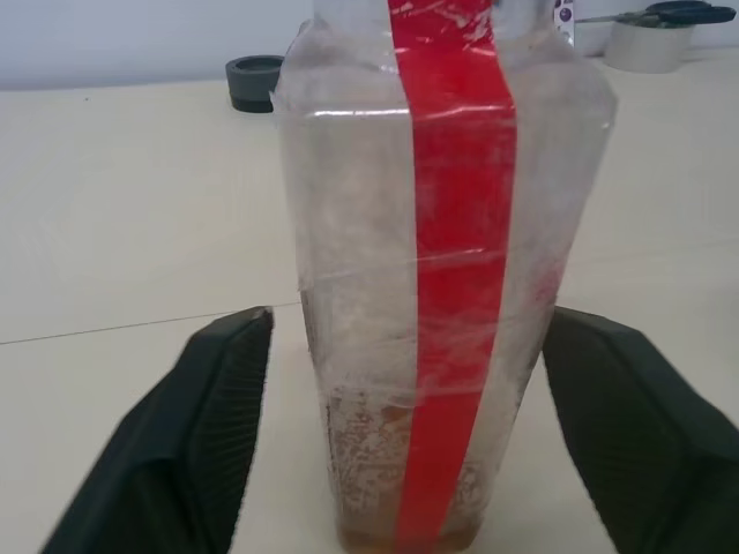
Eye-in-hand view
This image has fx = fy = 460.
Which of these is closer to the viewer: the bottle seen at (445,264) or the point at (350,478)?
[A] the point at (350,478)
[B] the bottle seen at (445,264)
B
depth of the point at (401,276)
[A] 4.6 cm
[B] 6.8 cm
B
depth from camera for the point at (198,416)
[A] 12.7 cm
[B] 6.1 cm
B
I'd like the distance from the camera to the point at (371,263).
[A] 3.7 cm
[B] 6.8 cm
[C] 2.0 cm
B
